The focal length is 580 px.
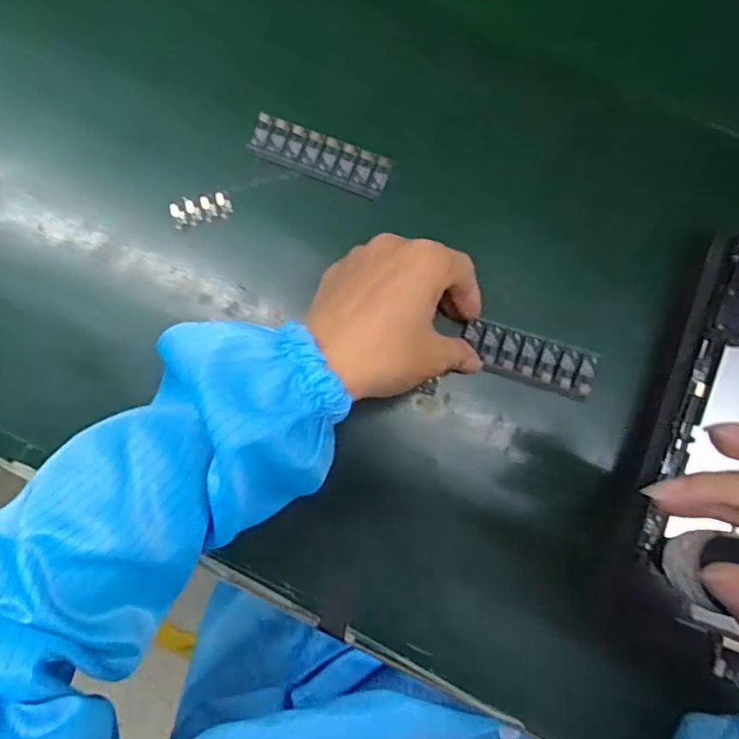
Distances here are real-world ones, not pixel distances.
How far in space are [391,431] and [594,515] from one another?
0.424 feet

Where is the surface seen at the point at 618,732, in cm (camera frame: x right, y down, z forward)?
(14.2, 20.6, 33.0)

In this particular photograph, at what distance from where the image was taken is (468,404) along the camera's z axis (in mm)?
352

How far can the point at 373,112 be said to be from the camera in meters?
0.448

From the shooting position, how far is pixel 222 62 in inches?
17.81

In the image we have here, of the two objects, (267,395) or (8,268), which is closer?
(267,395)

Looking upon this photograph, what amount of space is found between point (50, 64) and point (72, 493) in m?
0.331

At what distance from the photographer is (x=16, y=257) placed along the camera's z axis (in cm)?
37.1

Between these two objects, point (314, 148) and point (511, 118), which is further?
point (511, 118)

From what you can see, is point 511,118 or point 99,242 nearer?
point 99,242

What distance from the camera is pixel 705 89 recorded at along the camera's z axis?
39.1 centimetres

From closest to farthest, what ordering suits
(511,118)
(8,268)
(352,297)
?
(352,297) < (8,268) < (511,118)

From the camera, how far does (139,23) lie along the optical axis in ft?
1.430

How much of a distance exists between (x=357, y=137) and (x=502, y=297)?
0.562 ft

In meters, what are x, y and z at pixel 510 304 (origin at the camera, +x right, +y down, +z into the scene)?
(0.098, -0.045, 0.403)

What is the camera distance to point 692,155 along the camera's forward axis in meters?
0.370

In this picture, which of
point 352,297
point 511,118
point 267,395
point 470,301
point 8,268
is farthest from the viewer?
point 511,118

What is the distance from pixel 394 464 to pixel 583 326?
14.8cm

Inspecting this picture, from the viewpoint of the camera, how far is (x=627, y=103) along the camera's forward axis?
39.2 centimetres

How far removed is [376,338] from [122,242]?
20.1cm

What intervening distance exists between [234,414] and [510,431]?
182 millimetres

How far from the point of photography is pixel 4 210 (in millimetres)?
376

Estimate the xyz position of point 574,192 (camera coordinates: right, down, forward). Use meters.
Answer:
(0.138, -0.119, 0.391)
